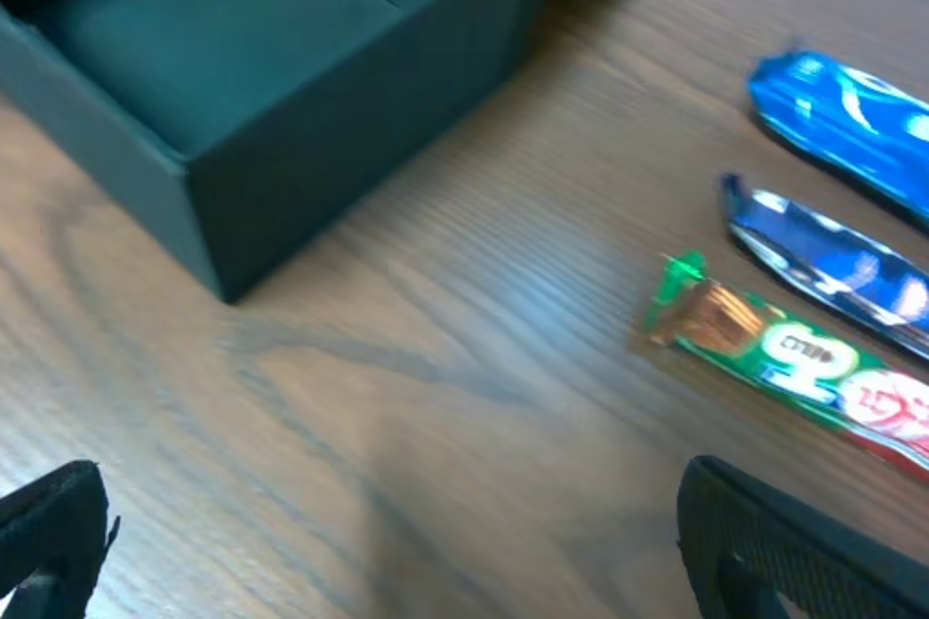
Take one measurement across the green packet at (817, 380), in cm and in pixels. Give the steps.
Real size ≈ 2.9 cm
Endpoints: (801, 413), (839, 340)
Size in the image = √((839 − 801)² + (413 − 340)²) = 82 px
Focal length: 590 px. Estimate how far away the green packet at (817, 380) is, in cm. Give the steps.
Distance from the camera = focal length × real size ÷ size in the image = 590 × 2.9 ÷ 82 = 20.9 cm
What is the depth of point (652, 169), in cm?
27.0
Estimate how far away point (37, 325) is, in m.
0.212
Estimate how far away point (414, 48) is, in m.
0.203
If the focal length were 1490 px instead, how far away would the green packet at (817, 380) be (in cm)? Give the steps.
Distance from the camera = focal length × real size ÷ size in the image = 1490 × 2.9 ÷ 82 = 52.7 cm
